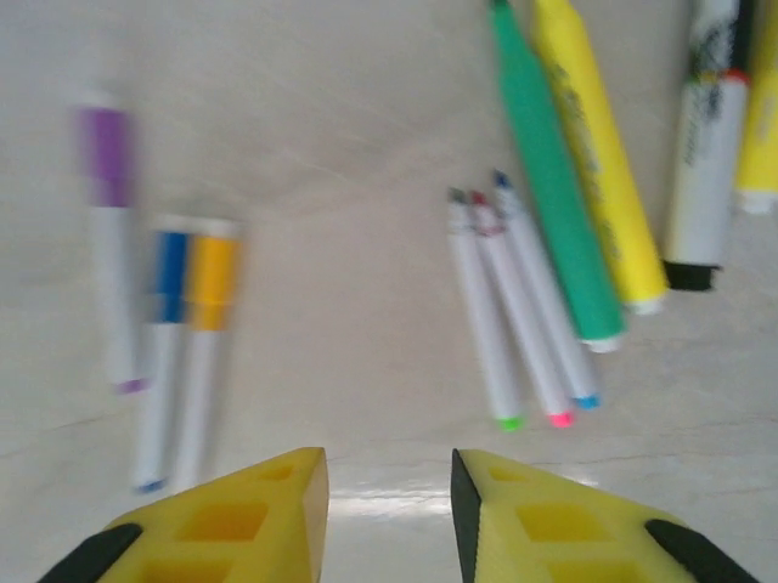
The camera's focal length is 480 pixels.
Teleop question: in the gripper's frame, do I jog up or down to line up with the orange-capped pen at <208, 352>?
down
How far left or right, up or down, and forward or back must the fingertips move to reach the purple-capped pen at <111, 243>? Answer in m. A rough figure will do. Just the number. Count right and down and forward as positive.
(-0.10, -0.01, 0.10)
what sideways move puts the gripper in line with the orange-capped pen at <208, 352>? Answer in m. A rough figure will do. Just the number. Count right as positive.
-0.07
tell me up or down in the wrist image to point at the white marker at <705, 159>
up
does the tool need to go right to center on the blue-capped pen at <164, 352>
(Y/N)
N.
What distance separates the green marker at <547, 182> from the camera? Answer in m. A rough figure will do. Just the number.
0.16
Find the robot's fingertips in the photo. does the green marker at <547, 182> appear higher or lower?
Higher.
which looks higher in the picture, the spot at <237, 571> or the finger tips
The finger tips.
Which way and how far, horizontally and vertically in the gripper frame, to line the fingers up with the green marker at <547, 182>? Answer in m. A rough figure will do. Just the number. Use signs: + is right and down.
(0.05, -0.04)
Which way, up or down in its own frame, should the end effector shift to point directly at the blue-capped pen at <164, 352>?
down
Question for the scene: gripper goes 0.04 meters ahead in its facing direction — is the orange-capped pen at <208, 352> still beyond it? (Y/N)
Y.
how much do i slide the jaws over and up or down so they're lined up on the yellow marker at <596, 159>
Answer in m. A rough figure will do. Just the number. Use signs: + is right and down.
(0.07, -0.04)
